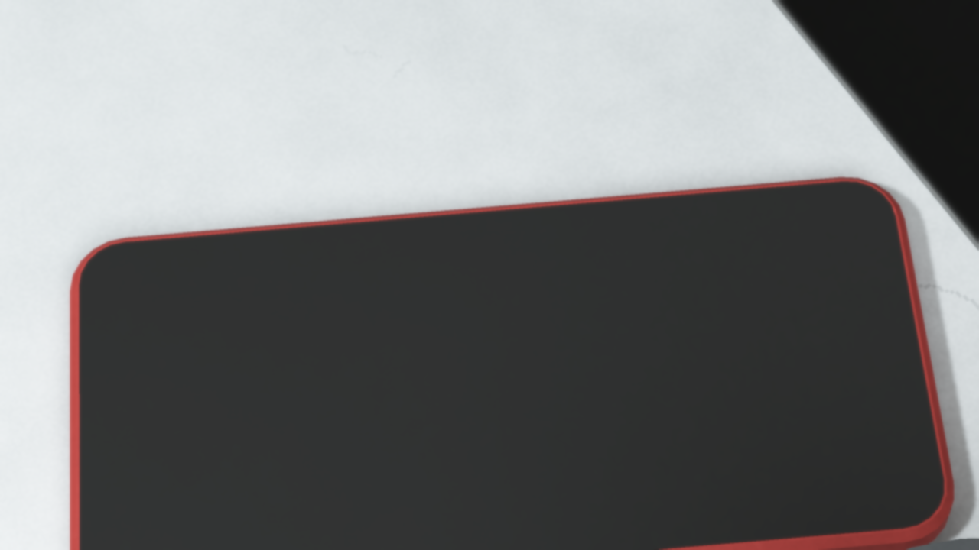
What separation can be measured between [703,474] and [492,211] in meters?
0.07

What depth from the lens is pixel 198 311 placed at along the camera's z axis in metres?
0.49

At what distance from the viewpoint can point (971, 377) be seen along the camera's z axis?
1.615 ft

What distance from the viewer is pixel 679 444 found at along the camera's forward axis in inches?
18.82

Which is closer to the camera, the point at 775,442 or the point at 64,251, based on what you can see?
the point at 775,442

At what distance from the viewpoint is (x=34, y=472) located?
1.603 feet

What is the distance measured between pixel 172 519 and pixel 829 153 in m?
0.15

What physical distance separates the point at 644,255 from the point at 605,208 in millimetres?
13

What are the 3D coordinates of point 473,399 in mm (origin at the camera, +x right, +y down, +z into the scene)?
(-3, 23, 484)

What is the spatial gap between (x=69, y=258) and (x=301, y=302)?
50mm

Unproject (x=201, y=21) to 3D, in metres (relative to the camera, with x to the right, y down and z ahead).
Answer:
(-0.059, -0.052, 0.538)

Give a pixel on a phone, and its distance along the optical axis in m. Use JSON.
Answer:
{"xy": [514, 380], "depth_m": 0.486}

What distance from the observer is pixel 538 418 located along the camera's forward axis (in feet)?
1.58

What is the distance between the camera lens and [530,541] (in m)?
0.47

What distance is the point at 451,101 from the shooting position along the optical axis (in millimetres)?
527

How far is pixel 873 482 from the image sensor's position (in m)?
0.47

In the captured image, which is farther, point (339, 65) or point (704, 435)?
point (339, 65)
